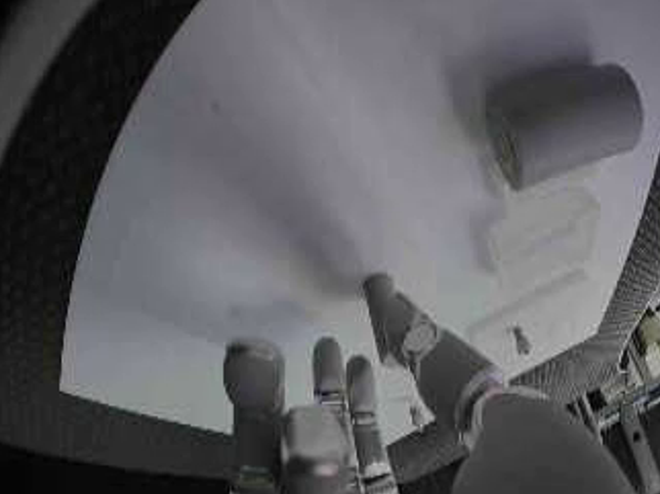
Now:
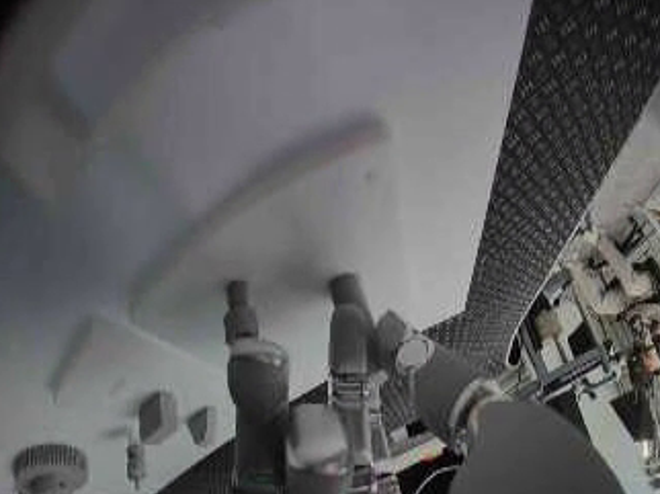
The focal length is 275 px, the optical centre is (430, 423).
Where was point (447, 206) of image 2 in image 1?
[599, 288]
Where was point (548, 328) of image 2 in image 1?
[650, 334]
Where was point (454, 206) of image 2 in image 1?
[601, 287]
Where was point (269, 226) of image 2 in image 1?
[538, 305]
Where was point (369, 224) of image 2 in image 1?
[569, 301]
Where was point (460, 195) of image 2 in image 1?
[605, 283]
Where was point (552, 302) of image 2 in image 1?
[654, 307]
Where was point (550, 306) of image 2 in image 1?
[652, 311]
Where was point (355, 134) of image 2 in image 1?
[575, 272]
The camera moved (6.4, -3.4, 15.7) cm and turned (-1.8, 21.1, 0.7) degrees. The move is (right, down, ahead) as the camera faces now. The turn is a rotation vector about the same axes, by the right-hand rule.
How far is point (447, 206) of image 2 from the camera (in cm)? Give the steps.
Same point in image 1: (599, 288)
Lens distortion: too large to triangulate
Depth ≈ 11.7 cm
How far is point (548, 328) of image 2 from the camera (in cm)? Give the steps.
Same point in image 1: (650, 334)
Lens distortion: too large to triangulate
Depth ≈ 123.2 cm
